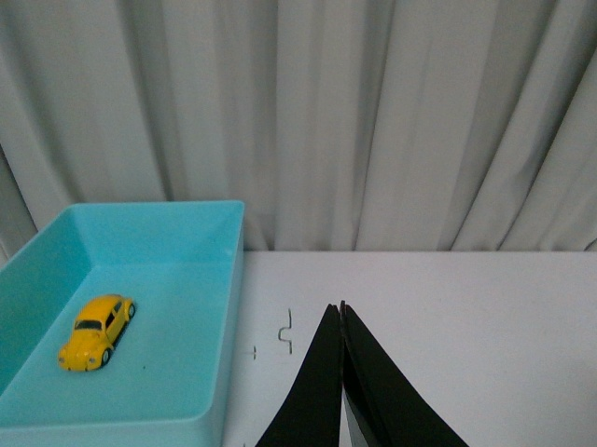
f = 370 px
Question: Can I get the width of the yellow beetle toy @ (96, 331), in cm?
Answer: roughly 4.7 centimetres

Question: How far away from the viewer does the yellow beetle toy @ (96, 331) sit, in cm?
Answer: roughly 39.7 centimetres

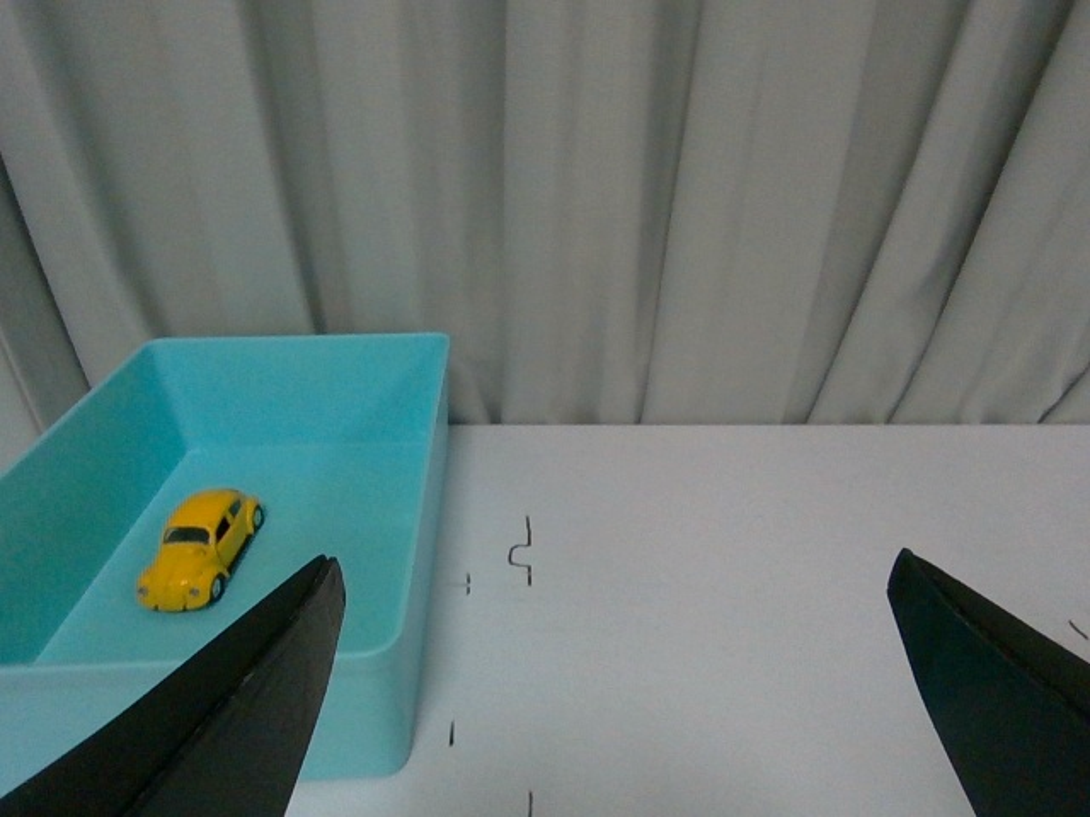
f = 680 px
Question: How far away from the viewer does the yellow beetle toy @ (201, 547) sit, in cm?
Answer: roughly 41.5 centimetres

